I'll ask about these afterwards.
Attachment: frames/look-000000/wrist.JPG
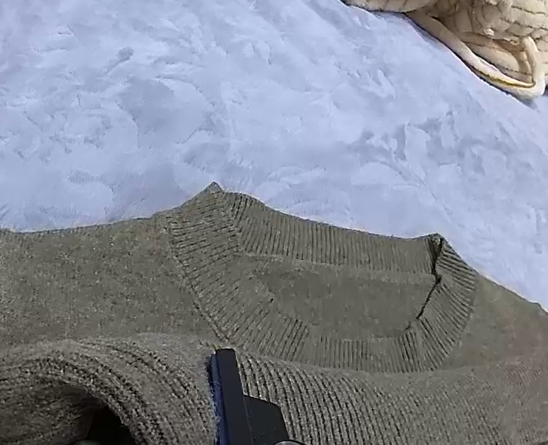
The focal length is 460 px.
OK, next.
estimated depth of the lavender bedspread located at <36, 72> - 20.0 cm
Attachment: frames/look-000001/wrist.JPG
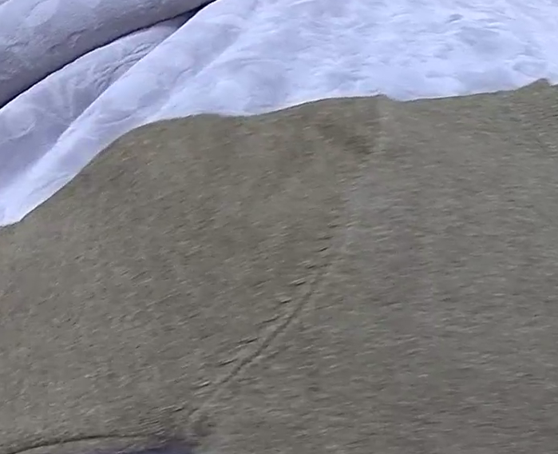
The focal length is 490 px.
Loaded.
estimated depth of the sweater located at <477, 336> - 15.2 cm
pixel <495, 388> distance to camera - 14.0 cm
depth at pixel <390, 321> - 16.0 cm
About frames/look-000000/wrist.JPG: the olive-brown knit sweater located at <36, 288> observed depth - 15.3 cm
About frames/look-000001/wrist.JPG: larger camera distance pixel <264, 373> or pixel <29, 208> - Pixel <29, 208>
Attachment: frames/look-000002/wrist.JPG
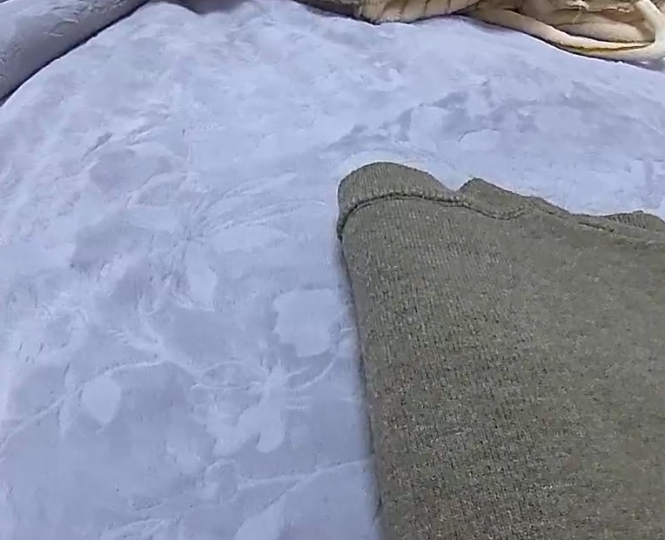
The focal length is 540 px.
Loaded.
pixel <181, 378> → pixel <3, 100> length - 35.2 cm
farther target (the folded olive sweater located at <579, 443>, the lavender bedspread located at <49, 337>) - The lavender bedspread
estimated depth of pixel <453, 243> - 20.5 cm
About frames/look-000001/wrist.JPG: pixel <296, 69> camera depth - 28.4 cm
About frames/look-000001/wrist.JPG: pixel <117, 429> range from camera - 14.2 cm
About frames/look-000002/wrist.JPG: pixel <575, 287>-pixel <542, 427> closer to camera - Pixel <542, 427>
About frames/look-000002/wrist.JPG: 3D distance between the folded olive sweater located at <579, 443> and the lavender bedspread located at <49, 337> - 22.3 cm
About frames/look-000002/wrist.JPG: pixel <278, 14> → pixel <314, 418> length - 36.9 cm
